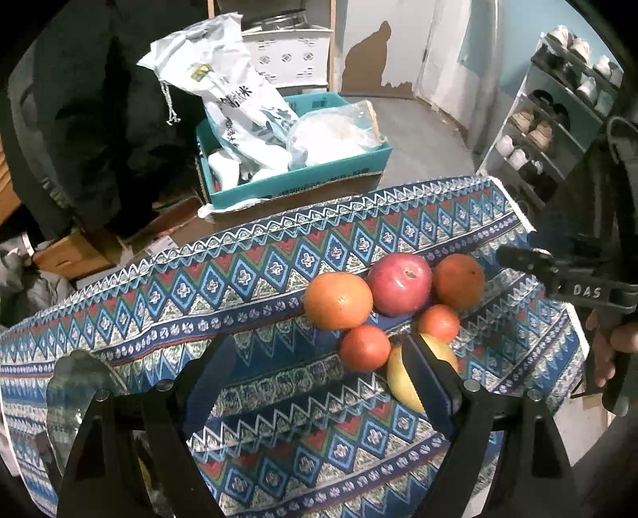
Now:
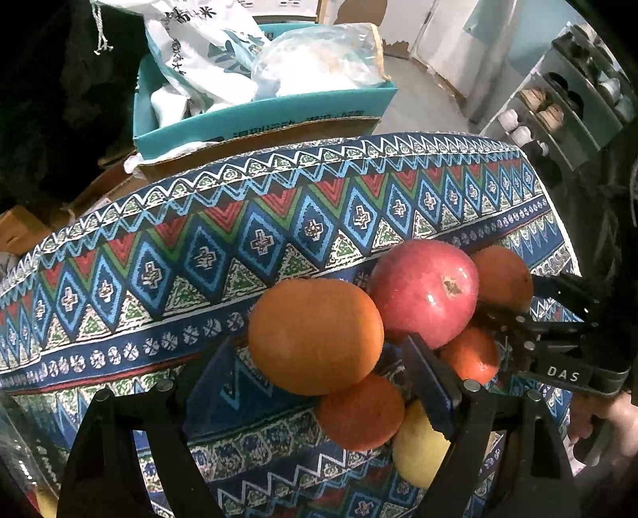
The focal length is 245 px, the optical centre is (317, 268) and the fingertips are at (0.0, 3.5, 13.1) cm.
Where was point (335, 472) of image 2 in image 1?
[353, 401]
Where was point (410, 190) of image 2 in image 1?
[395, 225]
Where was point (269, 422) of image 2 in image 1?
[311, 362]
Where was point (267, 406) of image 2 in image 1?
[311, 351]
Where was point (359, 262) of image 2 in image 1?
[363, 270]
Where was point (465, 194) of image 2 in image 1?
[438, 223]
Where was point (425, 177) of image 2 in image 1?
[406, 216]
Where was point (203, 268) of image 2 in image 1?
[275, 274]
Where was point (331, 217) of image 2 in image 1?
[345, 245]
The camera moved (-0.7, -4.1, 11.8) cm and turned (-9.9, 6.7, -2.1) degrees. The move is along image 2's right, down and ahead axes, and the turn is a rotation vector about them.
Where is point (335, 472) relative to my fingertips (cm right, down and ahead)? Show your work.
In image 1: (353, 401)
Lens distortion: too large to triangulate
Estimated depth: about 11.8 cm
Right of the camera: about 1.2 cm
Down from the camera: about 13.3 cm
From the fingertips = (right, down, depth) - fingertips = (1.2, 13.3, 11.8) - (0.0, 3.5, 13.1) = (1.2, 9.8, -1.3) cm
Is that point where the fingertips would close? no
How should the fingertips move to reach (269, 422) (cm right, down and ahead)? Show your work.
In image 1: (311, 362)
Lens distortion: too large to triangulate
Estimated depth: about 12.3 cm
Right of the camera: about -2.9 cm
Down from the camera: about 9.2 cm
From the fingertips = (right, down, depth) - fingertips = (-2.9, 9.2, 12.3) - (0.0, 3.5, 13.1) = (-2.9, 5.7, -0.8) cm
Is that point where the fingertips would close? no
